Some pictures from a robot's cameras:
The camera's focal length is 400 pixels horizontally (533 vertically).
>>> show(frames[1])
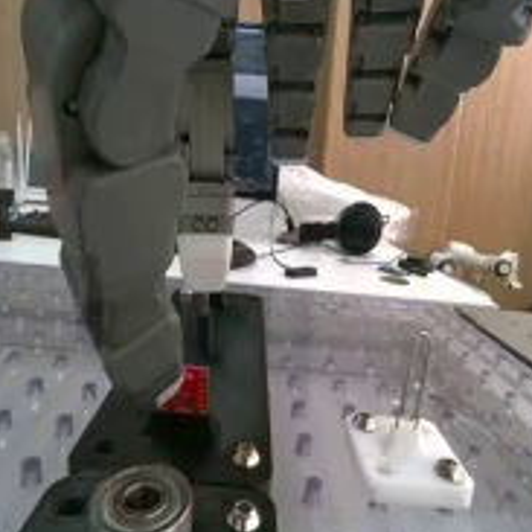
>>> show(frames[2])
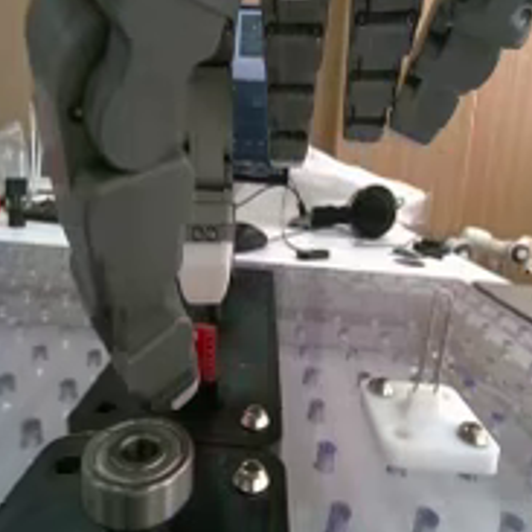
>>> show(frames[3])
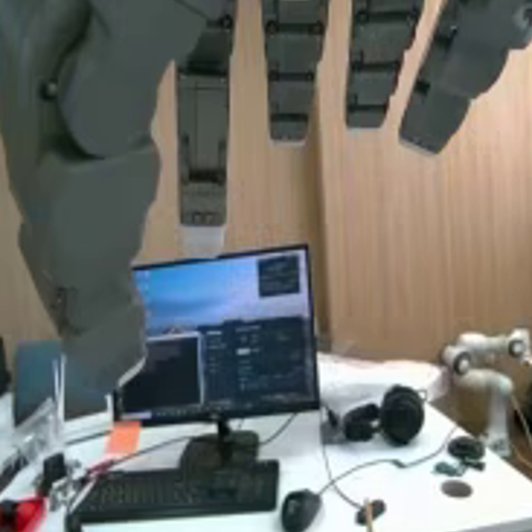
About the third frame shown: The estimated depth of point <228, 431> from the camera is 112.1 centimetres.
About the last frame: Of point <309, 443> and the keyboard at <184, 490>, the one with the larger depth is point <309, 443>.
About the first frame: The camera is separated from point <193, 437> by 14.7 centimetres.
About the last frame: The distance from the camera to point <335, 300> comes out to 262.3 centimetres.
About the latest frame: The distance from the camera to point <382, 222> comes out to 266.4 centimetres.
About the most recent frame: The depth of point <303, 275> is 104.4 centimetres.
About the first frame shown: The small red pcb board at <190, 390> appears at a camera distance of 14.6 centimetres.
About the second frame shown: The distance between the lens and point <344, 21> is 251.2 centimetres.
